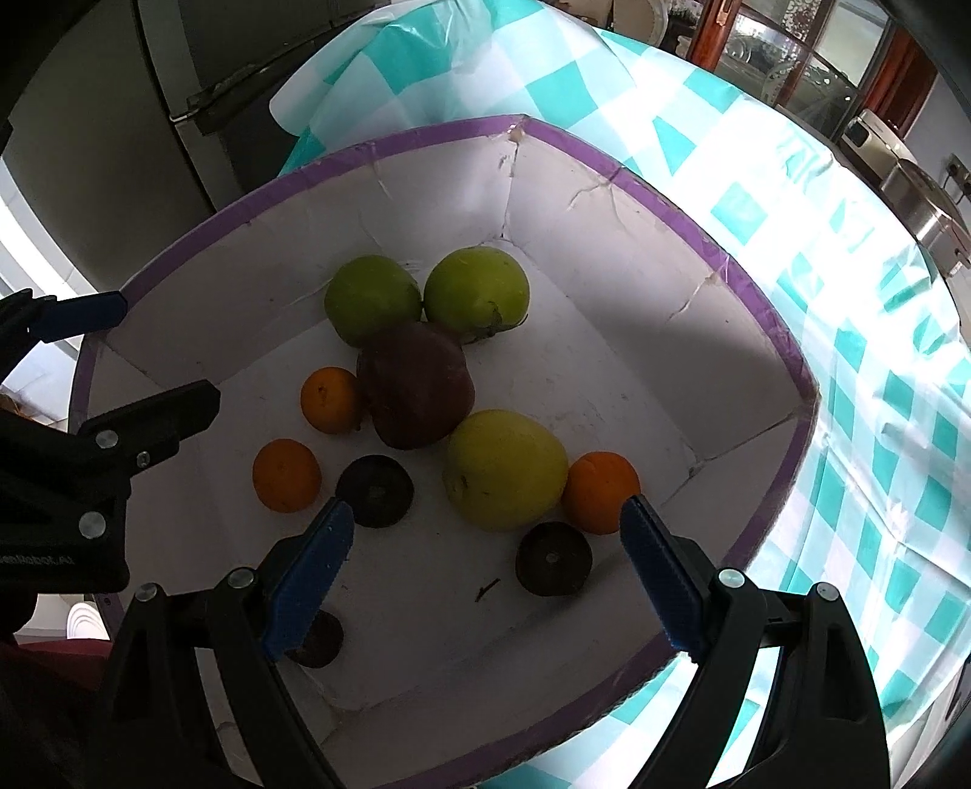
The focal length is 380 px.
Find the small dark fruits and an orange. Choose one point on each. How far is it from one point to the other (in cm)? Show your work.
Small dark fruits: at (554, 560), depth ~ 17.7 cm
Orange: at (601, 493), depth ~ 18.0 cm
Offset across the image ~ 4.2 cm
Depth offset = 18.0 - 17.7 = 0.3 cm
Distance = sqrt(offset across the image**2 + depth offset**2) = sqrt(4.2**2 + 0.3**2) = 4.2 cm
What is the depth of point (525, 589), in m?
0.192
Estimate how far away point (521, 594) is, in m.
0.191
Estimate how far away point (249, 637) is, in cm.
5.0
